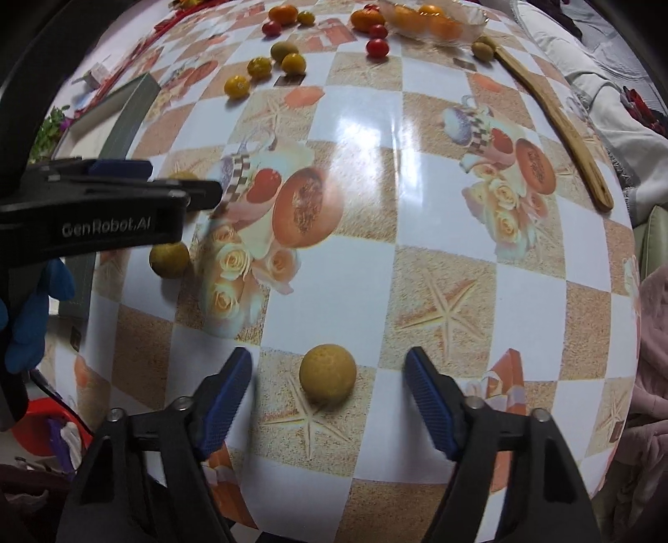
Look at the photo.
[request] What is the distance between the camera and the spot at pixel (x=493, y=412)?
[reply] Somewhere near 64 mm.
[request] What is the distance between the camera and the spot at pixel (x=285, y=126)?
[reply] Somewhere near 158 mm.
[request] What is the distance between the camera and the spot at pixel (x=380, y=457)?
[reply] Somewhere near 116 mm.
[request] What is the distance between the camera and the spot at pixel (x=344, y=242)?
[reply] Somewhere near 138 mm.
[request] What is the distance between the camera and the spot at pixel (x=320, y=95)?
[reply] Somewhere near 161 mm.
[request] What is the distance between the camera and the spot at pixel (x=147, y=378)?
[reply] Somewhere near 139 mm.
